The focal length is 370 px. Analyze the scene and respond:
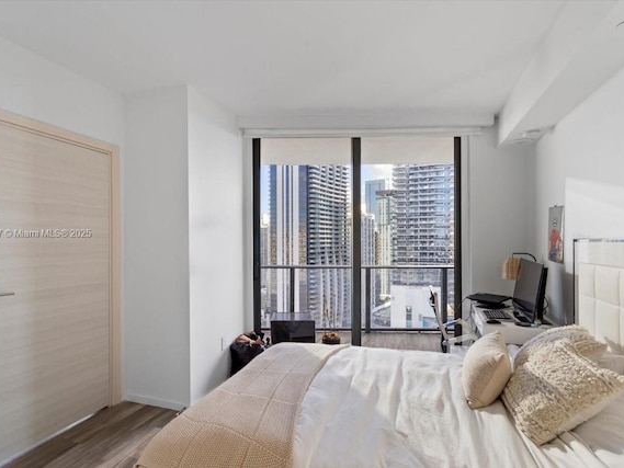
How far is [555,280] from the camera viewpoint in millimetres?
2840

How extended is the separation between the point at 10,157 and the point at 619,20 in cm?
315

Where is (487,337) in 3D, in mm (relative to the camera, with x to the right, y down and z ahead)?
(900, 529, 1907)

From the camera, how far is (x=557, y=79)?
6.72 ft

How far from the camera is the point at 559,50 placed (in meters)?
1.95

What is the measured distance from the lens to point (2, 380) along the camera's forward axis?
2112mm

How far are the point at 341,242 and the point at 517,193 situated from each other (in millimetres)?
1786

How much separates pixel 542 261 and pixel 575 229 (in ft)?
2.54

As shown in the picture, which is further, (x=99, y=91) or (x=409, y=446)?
(x=99, y=91)

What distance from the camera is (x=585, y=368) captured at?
1394mm

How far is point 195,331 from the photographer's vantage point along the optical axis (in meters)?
2.88

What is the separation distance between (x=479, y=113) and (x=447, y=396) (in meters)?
2.81

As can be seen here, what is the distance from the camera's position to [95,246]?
276 centimetres

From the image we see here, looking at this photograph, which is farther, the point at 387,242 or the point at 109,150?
the point at 387,242

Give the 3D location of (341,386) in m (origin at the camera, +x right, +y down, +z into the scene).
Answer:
(0.14, 0.74, 1.78)

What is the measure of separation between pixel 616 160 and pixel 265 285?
10.3ft

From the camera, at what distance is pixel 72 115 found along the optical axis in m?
2.56

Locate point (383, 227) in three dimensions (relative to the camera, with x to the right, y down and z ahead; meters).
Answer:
(0.78, -0.07, 4.03)

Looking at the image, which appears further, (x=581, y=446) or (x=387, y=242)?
(x=387, y=242)

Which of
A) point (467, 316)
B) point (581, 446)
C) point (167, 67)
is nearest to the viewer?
point (581, 446)

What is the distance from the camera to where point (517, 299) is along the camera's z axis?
10.3ft

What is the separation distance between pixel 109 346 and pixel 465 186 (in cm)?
355

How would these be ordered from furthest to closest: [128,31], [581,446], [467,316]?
[467,316] > [128,31] > [581,446]
